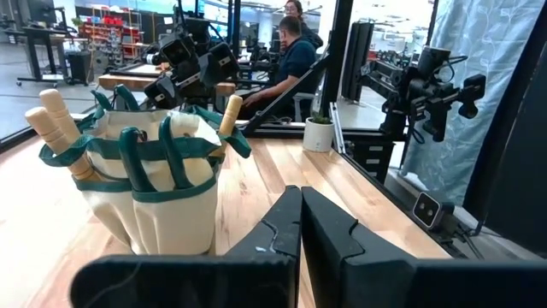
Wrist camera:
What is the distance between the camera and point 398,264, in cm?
It's about 3.8 centimeters away.

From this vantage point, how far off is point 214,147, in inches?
12.6 inches or so.

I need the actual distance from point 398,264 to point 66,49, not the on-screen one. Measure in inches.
Straight line: 214.1 inches.

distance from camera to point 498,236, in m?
Close to 2.010 meters.

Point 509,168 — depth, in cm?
The camera is 192.7 centimeters from point 509,168.

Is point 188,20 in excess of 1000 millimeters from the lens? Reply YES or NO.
NO

